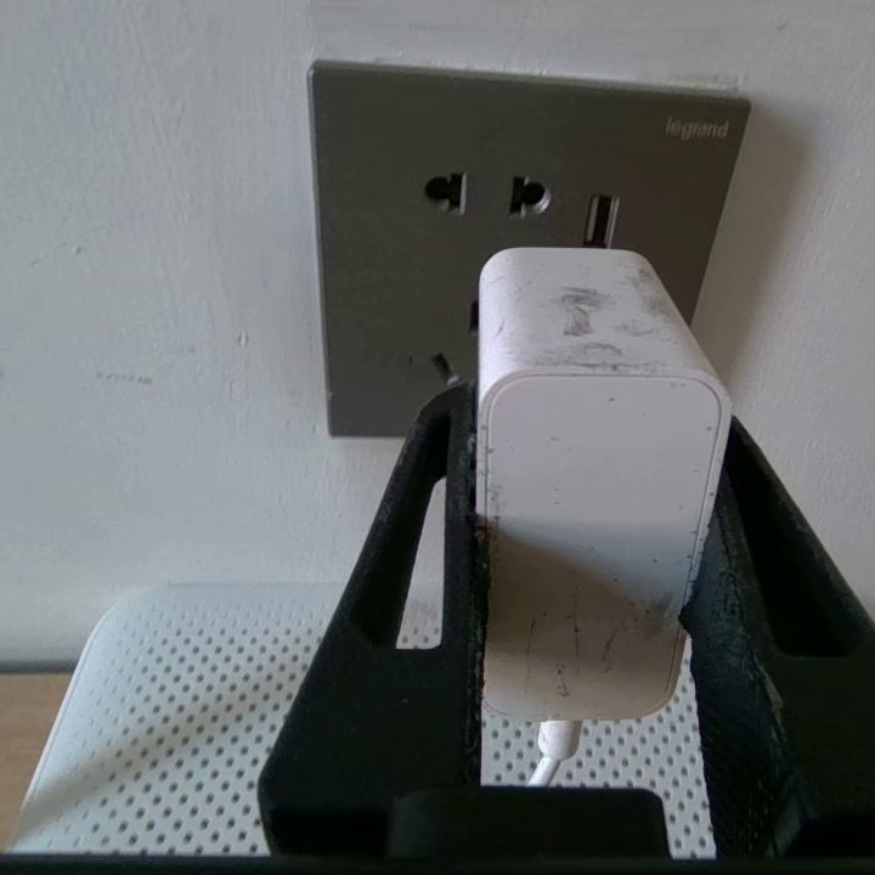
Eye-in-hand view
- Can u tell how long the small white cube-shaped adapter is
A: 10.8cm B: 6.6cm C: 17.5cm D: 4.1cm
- B
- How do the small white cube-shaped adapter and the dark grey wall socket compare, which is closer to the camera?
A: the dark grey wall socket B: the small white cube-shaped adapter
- B
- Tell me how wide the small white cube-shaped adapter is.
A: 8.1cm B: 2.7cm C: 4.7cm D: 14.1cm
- B
